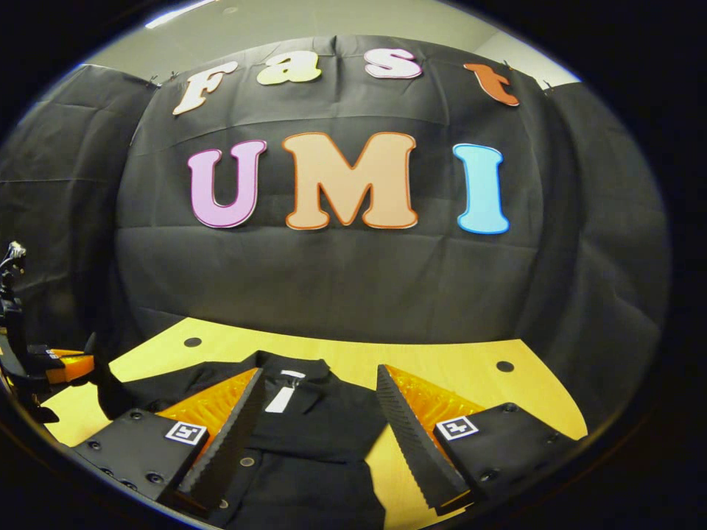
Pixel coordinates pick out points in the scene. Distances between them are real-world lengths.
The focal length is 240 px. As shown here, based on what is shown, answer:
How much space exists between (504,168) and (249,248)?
0.813 metres

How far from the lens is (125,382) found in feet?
0.862

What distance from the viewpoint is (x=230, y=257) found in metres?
0.656

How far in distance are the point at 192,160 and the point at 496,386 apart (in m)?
1.111

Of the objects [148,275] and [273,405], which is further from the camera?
[148,275]

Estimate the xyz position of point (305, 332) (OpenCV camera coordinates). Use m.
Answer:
(-0.137, 0.224, 0.681)

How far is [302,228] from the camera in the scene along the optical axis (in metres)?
0.636

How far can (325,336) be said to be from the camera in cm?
68.1

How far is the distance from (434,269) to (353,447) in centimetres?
51.5

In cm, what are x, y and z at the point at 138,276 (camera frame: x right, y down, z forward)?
(-82.0, 2.4, 66.4)

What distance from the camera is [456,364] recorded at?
0.525 metres

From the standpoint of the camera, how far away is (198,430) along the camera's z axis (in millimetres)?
54

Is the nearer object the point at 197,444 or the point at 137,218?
the point at 197,444

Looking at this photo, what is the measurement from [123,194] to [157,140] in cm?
29.0

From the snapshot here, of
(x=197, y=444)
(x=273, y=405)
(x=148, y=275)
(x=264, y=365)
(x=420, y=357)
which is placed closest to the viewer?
(x=197, y=444)

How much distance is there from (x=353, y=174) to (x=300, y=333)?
1.754ft

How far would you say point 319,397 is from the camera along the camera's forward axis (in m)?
0.371

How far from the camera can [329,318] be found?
671mm

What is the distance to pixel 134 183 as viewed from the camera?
602 millimetres

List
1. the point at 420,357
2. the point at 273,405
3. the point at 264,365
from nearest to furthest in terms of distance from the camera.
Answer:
the point at 273,405
the point at 264,365
the point at 420,357

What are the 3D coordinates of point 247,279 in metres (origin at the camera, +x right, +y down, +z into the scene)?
(-0.308, 0.043, 0.665)

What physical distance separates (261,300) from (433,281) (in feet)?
1.621

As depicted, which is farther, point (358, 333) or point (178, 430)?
point (358, 333)
